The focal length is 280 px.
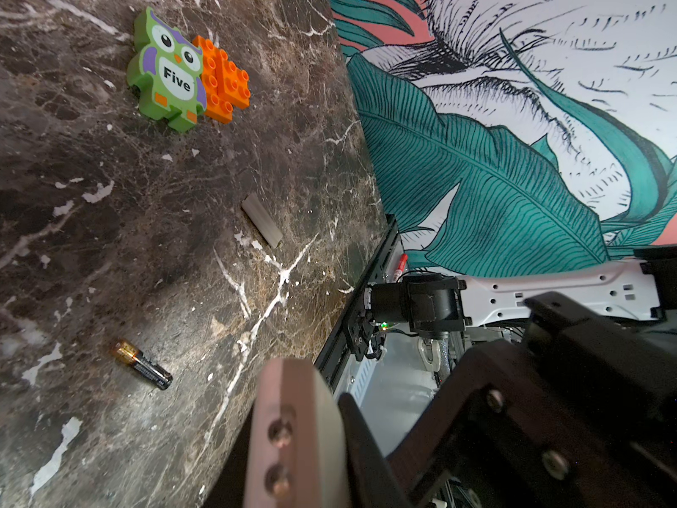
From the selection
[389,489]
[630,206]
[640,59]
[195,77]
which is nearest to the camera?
[389,489]

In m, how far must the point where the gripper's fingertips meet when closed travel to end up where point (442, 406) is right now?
0.05

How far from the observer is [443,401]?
0.11 metres

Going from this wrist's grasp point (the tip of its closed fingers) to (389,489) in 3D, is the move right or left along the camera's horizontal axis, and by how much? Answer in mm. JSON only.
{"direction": "right", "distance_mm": 23}

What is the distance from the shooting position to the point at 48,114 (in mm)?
140

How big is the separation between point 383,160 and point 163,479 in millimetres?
671

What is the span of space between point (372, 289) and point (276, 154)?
0.865 feet

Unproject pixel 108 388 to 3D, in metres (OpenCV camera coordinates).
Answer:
(-0.138, 0.075, 0.156)

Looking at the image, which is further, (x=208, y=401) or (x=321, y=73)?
(x=321, y=73)

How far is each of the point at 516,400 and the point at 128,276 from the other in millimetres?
210

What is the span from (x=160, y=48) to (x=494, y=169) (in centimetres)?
64.1

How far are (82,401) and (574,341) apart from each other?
228mm

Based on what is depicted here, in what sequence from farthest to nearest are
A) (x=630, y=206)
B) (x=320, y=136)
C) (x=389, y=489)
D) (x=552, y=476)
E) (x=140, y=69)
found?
(x=630, y=206)
(x=320, y=136)
(x=140, y=69)
(x=552, y=476)
(x=389, y=489)

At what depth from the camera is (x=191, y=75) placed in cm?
21.1

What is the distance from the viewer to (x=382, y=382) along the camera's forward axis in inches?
21.25

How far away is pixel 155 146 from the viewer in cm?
19.6

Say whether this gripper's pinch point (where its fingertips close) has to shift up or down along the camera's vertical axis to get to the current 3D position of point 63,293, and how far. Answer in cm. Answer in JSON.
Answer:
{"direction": "up", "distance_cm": 2.8}

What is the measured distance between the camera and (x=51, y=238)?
0.14 m

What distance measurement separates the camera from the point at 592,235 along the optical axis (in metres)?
0.64

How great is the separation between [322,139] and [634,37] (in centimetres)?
51.2

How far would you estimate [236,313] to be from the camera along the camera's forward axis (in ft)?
0.82

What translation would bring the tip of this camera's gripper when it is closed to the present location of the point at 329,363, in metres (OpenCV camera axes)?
(-0.002, 0.086, 0.287)

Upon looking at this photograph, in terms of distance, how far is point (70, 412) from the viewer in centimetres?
13.9

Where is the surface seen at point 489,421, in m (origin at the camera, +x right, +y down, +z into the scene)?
(0.053, 0.056, 0.112)

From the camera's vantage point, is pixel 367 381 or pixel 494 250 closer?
pixel 367 381

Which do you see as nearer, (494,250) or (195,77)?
(195,77)

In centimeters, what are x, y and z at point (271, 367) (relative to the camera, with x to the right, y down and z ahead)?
(-1.7, 2.6, 7.1)
